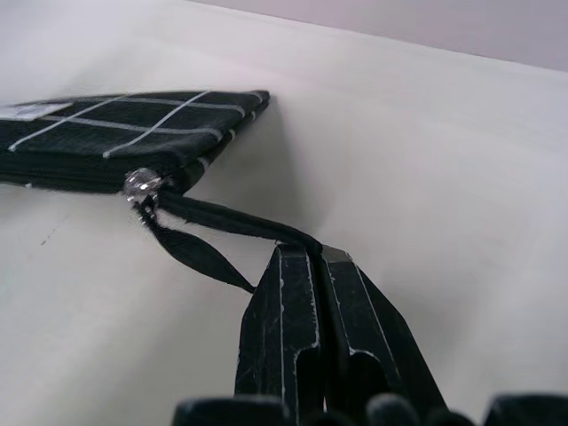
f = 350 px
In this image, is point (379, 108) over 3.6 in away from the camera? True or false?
true

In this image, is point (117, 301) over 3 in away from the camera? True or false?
true

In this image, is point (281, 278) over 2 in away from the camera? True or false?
true

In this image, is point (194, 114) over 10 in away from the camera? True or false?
false

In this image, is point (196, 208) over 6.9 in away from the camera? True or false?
false

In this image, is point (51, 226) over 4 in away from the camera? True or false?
true

